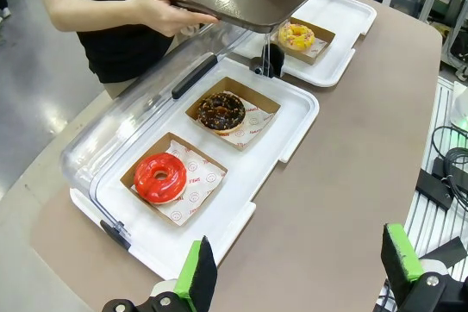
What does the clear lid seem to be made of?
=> Clear plastic.
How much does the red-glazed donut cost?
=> Can't tell from the photo.
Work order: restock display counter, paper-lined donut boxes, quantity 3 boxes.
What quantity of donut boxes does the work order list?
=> 3 boxes.
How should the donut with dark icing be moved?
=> Lift it by its open box from the sides, keeping it level and not touching the icing.
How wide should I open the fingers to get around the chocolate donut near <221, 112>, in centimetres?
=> 9.6 cm
